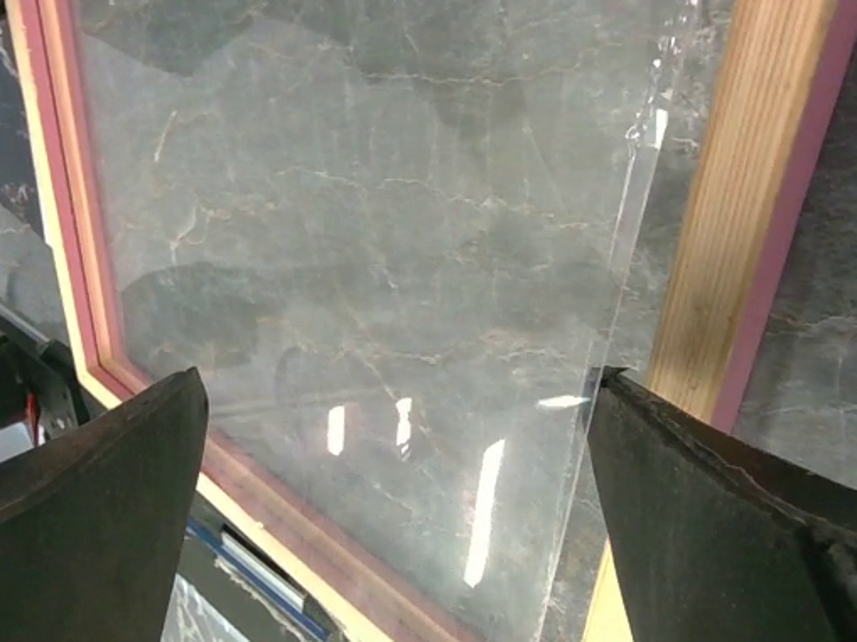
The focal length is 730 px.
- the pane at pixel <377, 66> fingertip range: 0.103 m.
